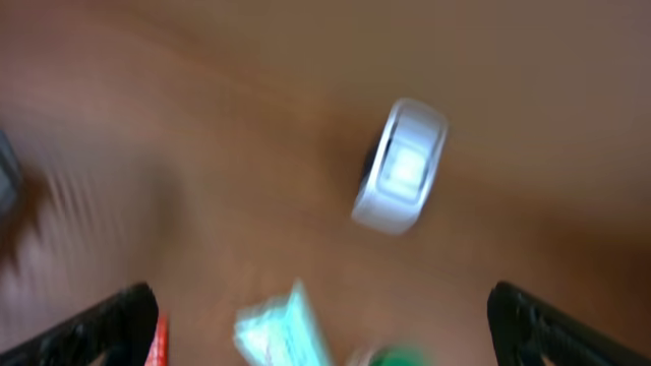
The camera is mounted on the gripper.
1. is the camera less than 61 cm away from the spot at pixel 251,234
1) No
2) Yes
2
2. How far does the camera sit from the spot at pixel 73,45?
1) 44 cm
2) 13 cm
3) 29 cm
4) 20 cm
1
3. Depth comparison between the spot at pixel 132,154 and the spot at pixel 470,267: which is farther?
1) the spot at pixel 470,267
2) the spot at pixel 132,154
1
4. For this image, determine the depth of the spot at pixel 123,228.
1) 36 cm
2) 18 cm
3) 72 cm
1
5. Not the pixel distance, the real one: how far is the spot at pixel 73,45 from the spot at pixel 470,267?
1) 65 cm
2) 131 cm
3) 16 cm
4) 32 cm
1
